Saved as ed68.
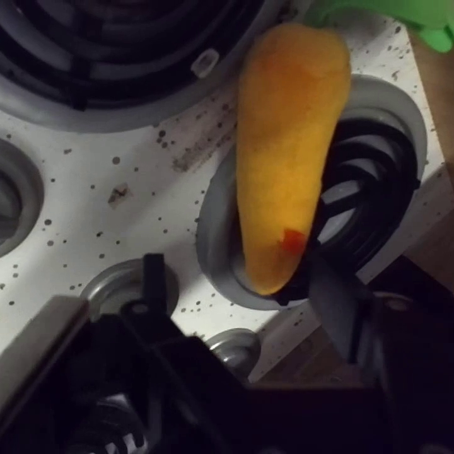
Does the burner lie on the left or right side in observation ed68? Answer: Right
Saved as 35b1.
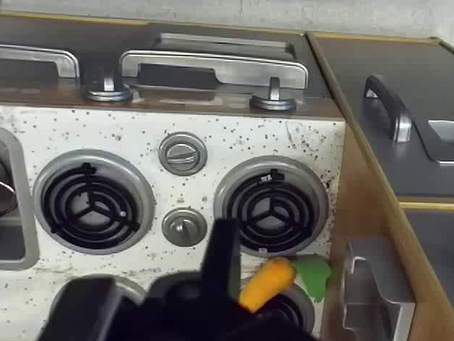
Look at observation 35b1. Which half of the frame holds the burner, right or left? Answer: Left
